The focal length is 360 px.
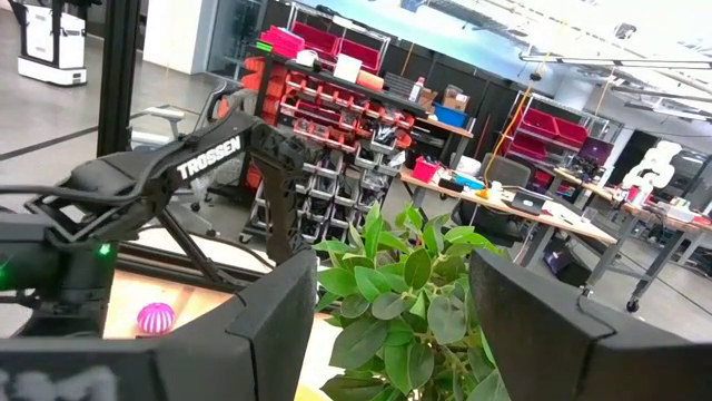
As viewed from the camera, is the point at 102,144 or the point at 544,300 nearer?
the point at 544,300

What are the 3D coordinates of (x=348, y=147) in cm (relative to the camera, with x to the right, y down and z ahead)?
(-5.4, -34.9, 230.5)

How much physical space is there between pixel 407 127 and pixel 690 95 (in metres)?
4.544

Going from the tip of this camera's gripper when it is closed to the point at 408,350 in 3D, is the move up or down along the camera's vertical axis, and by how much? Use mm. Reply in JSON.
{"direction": "down", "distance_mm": 78}

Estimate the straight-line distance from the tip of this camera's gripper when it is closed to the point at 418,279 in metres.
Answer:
0.146

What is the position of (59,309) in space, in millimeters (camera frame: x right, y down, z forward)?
(-271, 97, 325)

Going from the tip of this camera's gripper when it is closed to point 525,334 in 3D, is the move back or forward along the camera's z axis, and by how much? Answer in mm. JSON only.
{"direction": "back", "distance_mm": 34}

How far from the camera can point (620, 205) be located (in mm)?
3136

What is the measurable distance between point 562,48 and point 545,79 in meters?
0.477

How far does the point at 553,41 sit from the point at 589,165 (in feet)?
6.050

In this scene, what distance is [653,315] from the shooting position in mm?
3379

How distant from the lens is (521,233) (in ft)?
10.155

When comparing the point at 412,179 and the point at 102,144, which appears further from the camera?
the point at 412,179

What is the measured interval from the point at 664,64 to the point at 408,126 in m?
4.191

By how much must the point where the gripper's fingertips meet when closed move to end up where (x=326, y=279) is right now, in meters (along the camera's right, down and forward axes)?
(-0.032, 0.034, 0.140)

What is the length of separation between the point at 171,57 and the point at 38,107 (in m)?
2.027

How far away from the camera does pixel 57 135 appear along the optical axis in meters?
2.921

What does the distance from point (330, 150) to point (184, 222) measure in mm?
1048

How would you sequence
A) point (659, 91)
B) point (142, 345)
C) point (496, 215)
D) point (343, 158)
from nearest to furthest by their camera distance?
point (142, 345) → point (343, 158) → point (496, 215) → point (659, 91)

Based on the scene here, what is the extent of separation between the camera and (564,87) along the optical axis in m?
4.965

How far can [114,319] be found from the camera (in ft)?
2.009

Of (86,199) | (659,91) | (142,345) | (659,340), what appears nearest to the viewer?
(142,345)

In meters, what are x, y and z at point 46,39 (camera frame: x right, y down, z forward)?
(-3.112, -1.627, 3.574)

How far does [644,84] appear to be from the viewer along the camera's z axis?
4.686m

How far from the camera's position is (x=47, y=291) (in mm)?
321

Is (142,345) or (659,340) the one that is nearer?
(142,345)

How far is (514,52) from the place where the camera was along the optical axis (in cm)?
487.7
